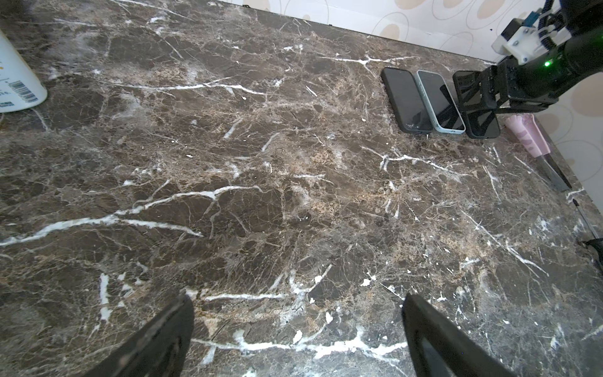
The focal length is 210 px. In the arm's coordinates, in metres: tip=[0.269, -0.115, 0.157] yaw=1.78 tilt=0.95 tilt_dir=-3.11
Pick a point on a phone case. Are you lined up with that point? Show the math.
Phone case: pixel (438, 127)
Spot straight below the gripper: (261, 306)
Gap right in the picture ≈ 0.319 m
Gap up in the picture ≈ 0.285 m
Picture right, in the arm's axes = (cos(yaw), sin(yaw)) = (cos(1.78), sin(1.78)) = (-0.208, 0.978)
Picture up, in the arm's axes = (-sin(yaw), cos(yaw)) = (-0.978, -0.208)
Move = gap right * picture right + gap up * picture up = 0.319 * (-0.208, 0.978) + 0.285 * (-0.978, -0.208) = (-0.345, 0.253) m
New position = tip + move = (0.269, -0.115) + (-0.345, 0.253) = (-0.076, 0.138) m
Length of the move = sqrt((-0.345)^2 + 0.253^2) = 0.428 m
Lined up (within 0.02 m)? 0.428 >= 0.02, so no
